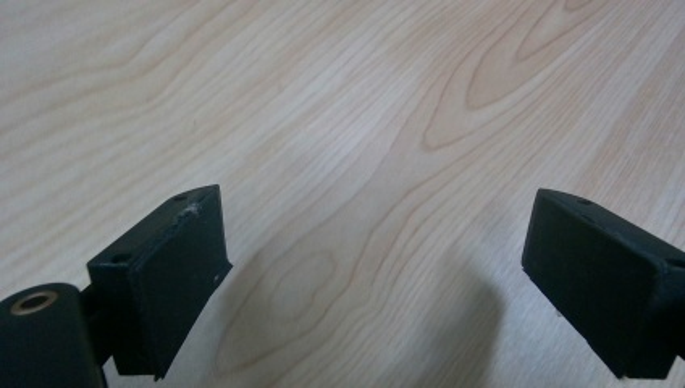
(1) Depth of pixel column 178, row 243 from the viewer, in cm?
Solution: 7.1 centimetres
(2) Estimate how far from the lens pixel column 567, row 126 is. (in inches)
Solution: 5.3 inches
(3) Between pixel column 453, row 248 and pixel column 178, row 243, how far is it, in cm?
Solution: 7.9 centimetres
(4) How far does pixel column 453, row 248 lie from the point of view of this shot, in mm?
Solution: 110 millimetres
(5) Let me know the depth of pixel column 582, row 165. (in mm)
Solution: 126 millimetres
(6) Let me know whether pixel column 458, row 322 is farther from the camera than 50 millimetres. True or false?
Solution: True
